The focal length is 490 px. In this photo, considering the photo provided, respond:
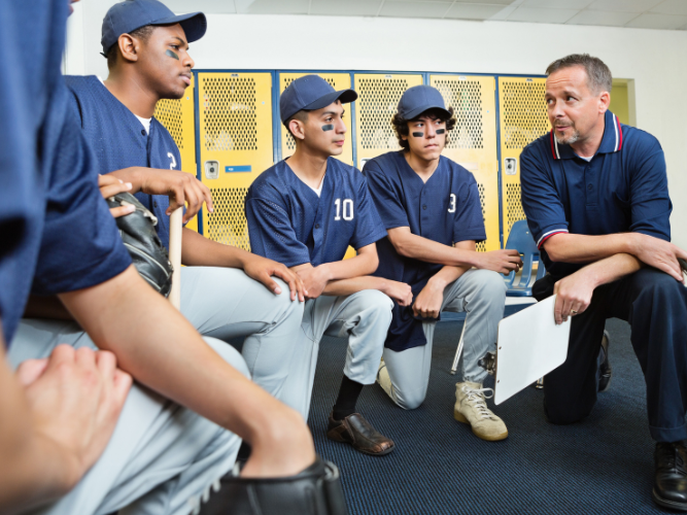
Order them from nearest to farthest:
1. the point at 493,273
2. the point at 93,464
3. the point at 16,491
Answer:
the point at 16,491, the point at 93,464, the point at 493,273

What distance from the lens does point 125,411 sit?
0.54 meters

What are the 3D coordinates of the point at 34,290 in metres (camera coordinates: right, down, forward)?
(-0.33, 0.04, 0.53)

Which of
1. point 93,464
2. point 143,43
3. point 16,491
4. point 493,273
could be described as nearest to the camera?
point 16,491

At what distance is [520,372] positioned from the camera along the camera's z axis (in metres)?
1.45

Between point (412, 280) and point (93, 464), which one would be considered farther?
point (412, 280)

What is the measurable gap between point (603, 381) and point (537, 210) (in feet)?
2.89

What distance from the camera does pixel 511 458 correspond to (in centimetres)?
150

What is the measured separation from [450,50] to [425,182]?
2.74 m

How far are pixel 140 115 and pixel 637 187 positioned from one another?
1.68 m

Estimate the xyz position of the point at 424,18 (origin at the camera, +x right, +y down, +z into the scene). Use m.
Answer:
(0.73, -2.15, 4.39)

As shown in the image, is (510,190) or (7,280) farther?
(510,190)

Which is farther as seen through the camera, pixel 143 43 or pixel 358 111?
pixel 358 111

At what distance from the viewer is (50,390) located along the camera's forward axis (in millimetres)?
465

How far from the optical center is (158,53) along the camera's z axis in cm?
162

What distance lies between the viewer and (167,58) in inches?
64.0

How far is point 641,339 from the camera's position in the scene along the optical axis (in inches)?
55.0

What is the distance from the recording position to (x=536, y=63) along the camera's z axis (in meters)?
4.53

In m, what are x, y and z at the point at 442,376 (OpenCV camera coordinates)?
(0.51, 0.61, 2.51)

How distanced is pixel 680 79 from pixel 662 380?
4.85 metres

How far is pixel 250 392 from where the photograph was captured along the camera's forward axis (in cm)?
53

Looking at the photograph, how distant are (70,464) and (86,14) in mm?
4460

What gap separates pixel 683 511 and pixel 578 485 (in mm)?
236
